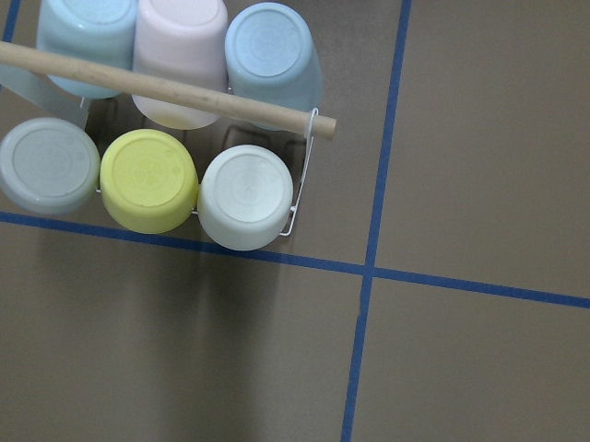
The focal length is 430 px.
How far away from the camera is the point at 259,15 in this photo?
274 mm

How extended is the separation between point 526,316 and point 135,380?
39.0 cm

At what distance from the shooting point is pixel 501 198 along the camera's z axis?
0.434 meters

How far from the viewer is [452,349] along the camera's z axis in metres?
0.421

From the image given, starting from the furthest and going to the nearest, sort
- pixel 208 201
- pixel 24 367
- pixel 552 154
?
pixel 552 154 > pixel 24 367 > pixel 208 201

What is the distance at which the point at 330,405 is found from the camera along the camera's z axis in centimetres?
41.4

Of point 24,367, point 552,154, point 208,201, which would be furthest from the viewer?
point 552,154

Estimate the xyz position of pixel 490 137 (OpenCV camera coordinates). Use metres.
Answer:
(0.200, -0.084, 0.438)

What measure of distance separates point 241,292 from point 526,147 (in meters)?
0.327

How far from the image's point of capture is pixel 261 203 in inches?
10.78

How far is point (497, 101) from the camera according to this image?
44.1cm

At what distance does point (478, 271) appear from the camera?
1.402 ft

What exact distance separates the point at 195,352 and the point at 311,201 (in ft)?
0.610

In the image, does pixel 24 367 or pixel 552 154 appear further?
pixel 552 154

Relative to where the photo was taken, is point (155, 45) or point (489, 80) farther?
point (489, 80)

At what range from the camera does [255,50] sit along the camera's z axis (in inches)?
10.82

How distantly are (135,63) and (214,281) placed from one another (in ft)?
0.697

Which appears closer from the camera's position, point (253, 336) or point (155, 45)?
point (155, 45)

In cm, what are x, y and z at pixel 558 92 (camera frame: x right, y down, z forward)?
(27.3, -13.3, 44.3)

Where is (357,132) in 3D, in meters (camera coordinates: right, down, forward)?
(0.062, -0.089, 0.434)

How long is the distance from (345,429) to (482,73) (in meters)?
0.386

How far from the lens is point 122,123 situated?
424mm

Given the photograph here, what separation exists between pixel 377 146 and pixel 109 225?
10.99 inches
